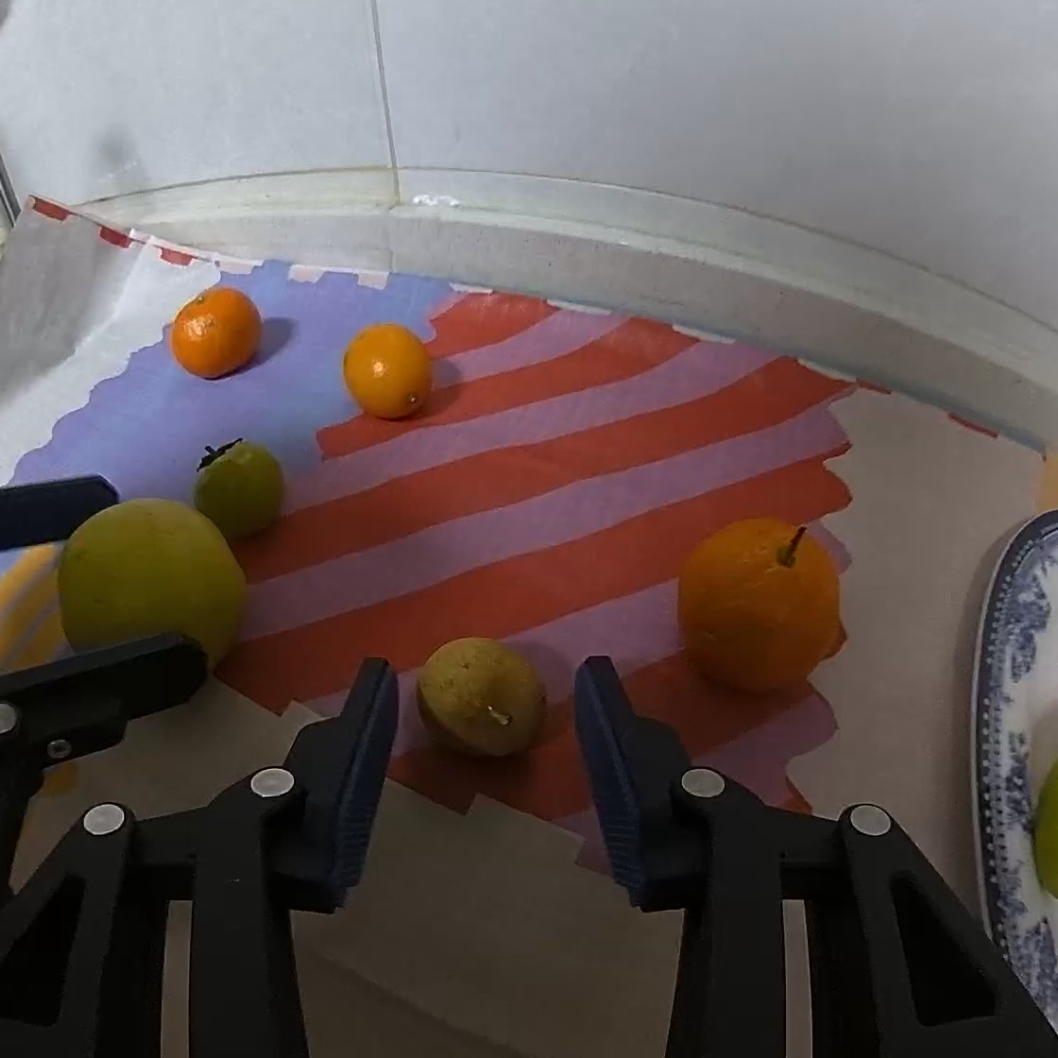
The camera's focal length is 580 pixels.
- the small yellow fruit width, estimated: 27 millimetres
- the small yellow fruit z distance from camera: 111 millimetres
